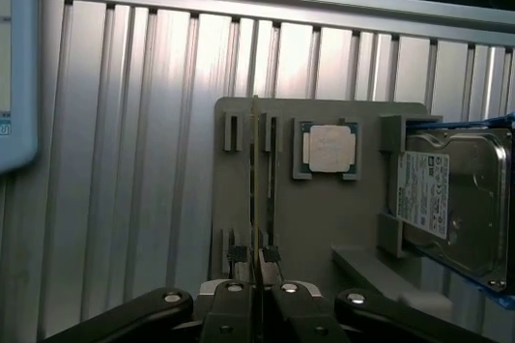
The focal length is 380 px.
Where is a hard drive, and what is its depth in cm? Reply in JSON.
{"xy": [465, 210], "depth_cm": 25.1}
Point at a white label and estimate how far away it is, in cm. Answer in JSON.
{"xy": [422, 171], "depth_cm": 30.0}
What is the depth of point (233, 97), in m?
0.359
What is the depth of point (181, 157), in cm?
36.4
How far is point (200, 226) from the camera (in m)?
0.363
